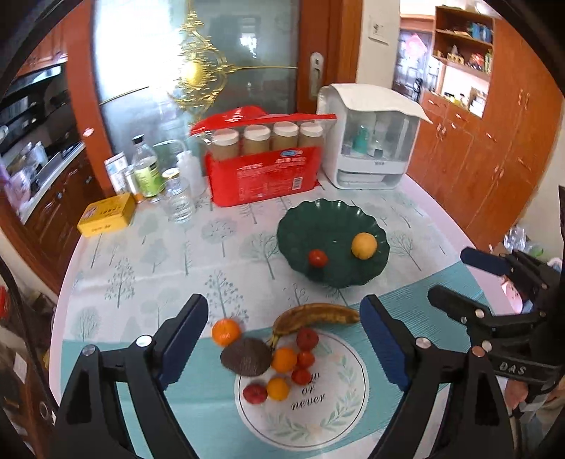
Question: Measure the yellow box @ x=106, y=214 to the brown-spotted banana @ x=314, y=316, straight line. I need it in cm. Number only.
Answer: 57.7

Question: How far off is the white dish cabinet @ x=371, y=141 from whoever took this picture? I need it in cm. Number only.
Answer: 51.3

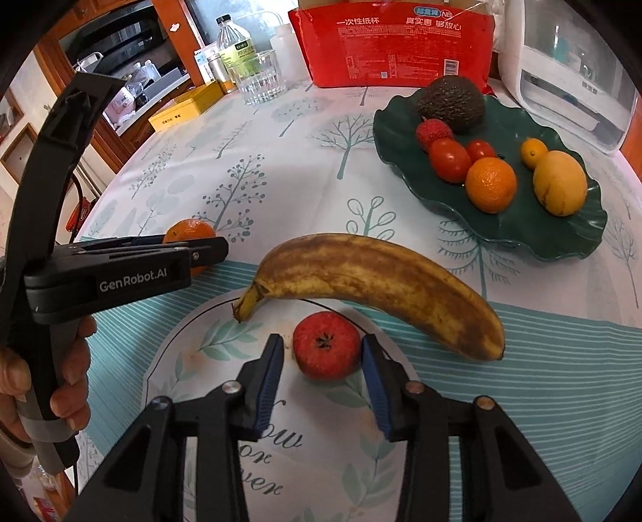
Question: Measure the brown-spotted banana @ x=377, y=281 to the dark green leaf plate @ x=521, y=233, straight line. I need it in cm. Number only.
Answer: 11.4

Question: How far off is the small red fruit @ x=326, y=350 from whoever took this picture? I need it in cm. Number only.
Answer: 10.8

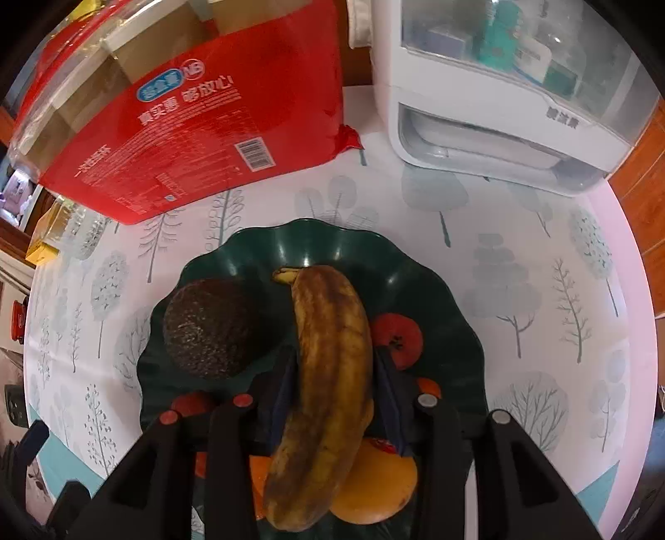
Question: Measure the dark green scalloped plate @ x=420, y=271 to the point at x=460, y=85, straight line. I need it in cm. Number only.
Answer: 12.1

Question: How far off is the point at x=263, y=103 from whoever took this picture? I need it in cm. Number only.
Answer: 13.1

